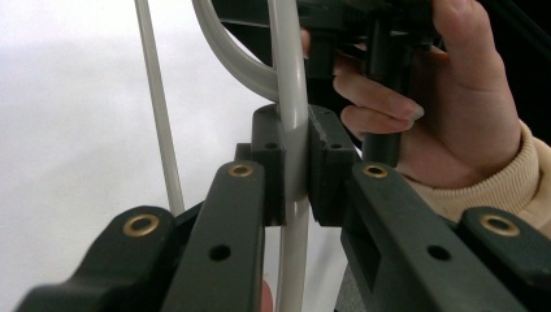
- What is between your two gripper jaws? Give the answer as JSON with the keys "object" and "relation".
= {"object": "pale tube", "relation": "between the gripper jaws"}
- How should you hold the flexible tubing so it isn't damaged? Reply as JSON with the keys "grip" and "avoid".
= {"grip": "gentle but firm", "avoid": "crushing or kinking it"}
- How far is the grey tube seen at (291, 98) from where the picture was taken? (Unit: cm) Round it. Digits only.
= 10
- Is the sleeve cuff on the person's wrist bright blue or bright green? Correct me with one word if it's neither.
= Beige
